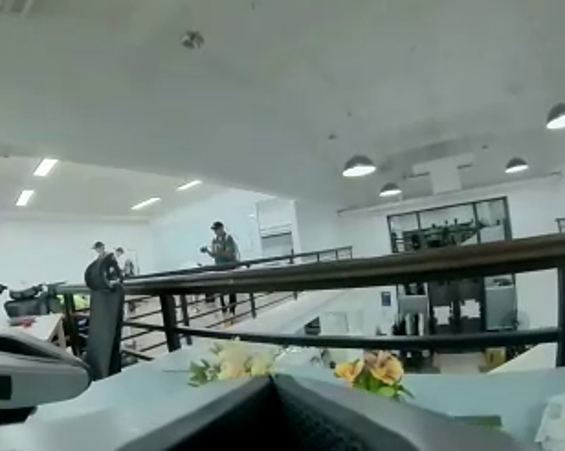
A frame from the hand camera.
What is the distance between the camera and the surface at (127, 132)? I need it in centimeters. 252.6
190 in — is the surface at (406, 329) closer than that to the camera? No
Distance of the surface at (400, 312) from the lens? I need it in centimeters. 664.8
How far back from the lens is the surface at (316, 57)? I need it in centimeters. 314.9
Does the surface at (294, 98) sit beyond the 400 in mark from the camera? No
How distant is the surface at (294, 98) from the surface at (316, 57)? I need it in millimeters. 755
